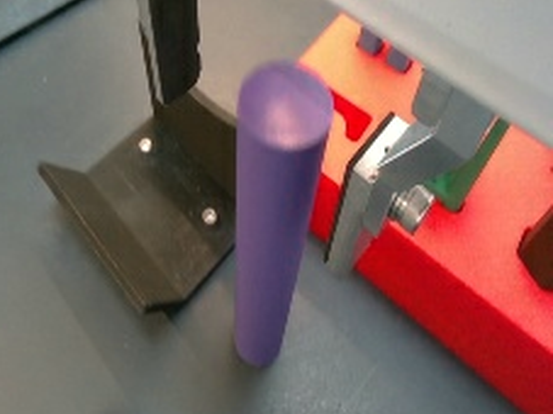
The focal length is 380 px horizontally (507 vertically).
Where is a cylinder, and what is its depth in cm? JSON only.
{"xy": [283, 108], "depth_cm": 12.4}
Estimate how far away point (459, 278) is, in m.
0.213
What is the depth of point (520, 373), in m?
0.215
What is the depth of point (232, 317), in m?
0.255
